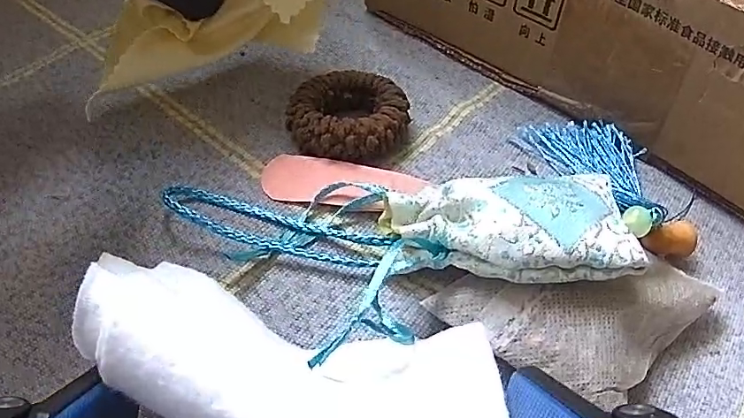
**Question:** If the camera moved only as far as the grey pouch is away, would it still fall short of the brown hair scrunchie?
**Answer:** Yes

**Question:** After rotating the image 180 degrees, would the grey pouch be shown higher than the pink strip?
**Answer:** Yes

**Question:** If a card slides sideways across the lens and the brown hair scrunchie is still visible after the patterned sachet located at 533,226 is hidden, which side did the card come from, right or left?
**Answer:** Right

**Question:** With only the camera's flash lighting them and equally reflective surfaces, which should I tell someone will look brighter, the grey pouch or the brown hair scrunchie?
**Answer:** The grey pouch

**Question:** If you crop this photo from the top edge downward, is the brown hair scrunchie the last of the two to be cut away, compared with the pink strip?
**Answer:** No

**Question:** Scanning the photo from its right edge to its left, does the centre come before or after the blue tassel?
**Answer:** After

